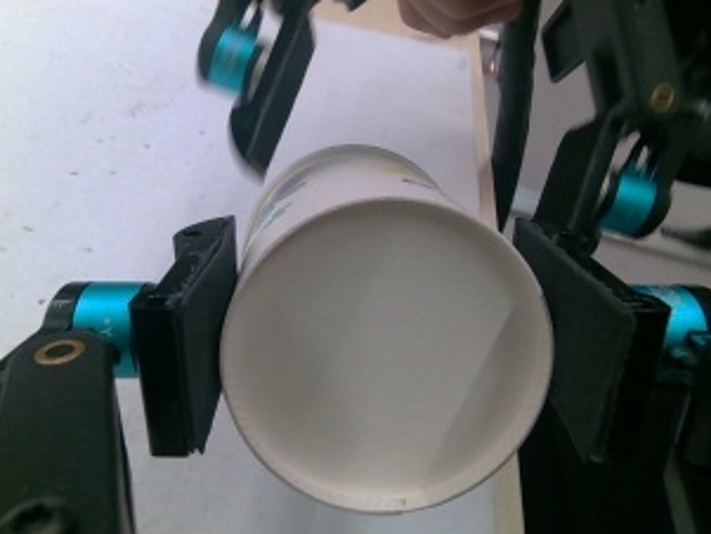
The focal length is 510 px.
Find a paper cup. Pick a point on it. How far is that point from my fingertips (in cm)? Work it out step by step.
Where the fingertips would meet: at (375, 278), depth ≈ 11.2 cm
Paper cup: at (386, 353), depth ≈ 8.4 cm
Ahead = object depth - fingertip depth = 8.4 - 11.2 = -2.8 cm
Right of the fingertips ≈ -0.1 cm
Down from the fingertips ≈ 1.1 cm
Distance = √(ahead² + right² + down²) = √((-2.8)² + (-0.1)² + 1.1²) = 3.0 cm
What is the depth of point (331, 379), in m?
0.084
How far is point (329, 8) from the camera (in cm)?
44.8
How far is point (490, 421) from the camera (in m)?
0.086
